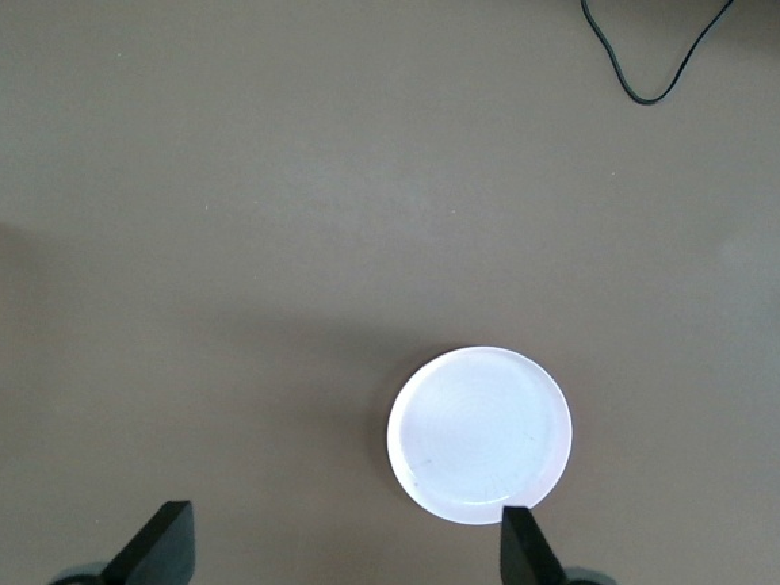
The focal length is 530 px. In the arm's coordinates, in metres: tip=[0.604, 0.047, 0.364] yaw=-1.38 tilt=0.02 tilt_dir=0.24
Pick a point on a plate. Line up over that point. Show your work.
Plate: pixel (481, 425)
Spot straight below the gripper: (372, 350)
Offset right in the image ≈ 0.109 m
Offset up in the image ≈ -0.079 m
Image right, in the arm's axes = (cos(yaw), sin(yaw)) = (cos(-1.38), sin(-1.38)) = (0.190, -0.982)
Image up, in the arm's axes = (-sin(yaw), cos(yaw)) = (0.982, 0.190)
Move = offset right * image right + offset up * image up = 0.109 * (0.190, -0.982) + (-0.079) * (0.982, 0.190) = (-0.057, -0.122) m
Goal = tip + move = (0.604, 0.047) + (-0.057, -0.122) = (0.547, -0.075) m
Distance to move = sqrt((-0.057)^2 + (-0.122)^2) = 0.135 m
Lined up already (within 0.02 m)? 0.135 >= 0.02, so no
